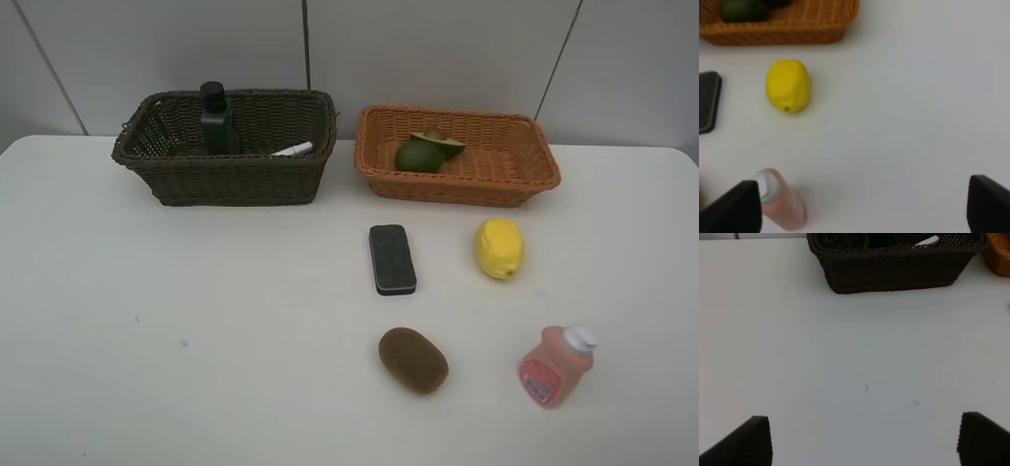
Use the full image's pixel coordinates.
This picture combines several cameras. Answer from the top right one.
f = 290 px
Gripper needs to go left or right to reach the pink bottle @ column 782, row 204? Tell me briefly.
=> Going by the photo, left.
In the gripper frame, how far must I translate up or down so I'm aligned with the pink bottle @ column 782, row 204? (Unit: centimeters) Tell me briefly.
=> A correction of 10.2 cm down.
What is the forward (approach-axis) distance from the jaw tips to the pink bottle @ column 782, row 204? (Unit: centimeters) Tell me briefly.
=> 12.1 cm in the pointing direction.
